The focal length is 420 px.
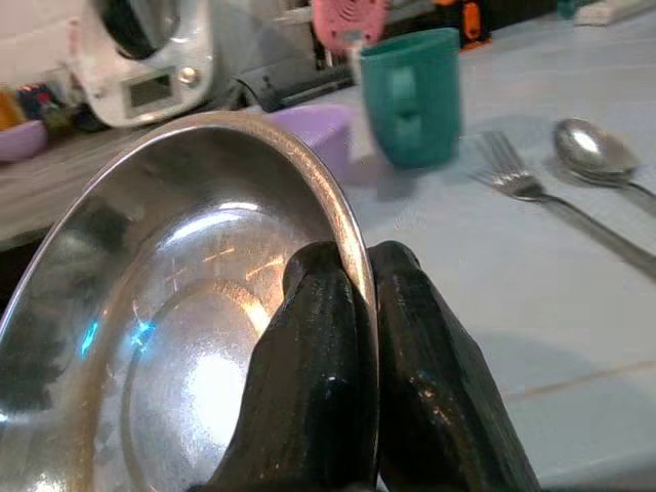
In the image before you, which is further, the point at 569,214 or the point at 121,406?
the point at 569,214

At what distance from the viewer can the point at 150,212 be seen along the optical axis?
0.166m

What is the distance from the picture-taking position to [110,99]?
0.803 metres

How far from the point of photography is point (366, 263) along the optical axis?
0.080 metres

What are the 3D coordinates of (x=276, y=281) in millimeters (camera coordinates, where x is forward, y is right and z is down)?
(136, -17, 13)

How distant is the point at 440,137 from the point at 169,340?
0.251 m

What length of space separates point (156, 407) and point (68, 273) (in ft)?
0.215

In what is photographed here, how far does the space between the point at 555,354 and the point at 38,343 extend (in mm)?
204

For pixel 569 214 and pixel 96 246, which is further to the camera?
pixel 569 214

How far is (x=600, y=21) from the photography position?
61.8 cm

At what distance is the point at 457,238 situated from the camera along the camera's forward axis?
9.85 inches

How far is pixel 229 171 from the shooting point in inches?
5.68

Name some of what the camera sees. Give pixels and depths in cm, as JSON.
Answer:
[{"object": "steel plate", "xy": [185, 338], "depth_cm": 15.0}]

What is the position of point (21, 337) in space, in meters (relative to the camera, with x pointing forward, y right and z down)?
(0.158, -0.116, 0.037)

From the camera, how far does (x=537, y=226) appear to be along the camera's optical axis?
240 millimetres

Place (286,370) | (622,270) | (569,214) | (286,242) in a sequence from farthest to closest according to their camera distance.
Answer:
(569,214), (622,270), (286,242), (286,370)

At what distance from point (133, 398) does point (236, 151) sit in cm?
10.1

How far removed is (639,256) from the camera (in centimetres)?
20.1
